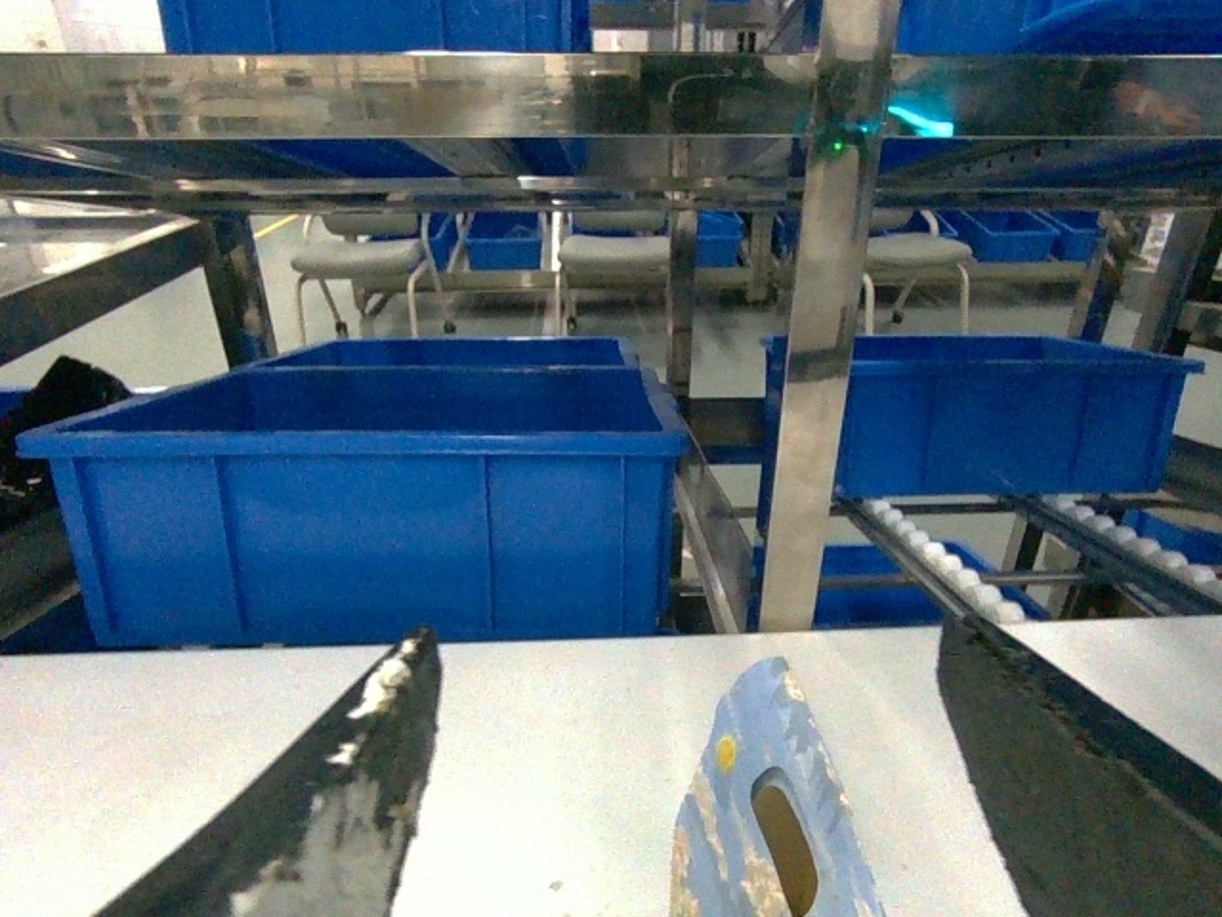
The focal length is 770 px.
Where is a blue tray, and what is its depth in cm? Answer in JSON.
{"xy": [291, 505], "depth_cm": 55.0}
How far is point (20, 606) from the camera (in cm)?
64.8
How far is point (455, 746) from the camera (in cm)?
44.2
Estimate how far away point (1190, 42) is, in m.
0.39
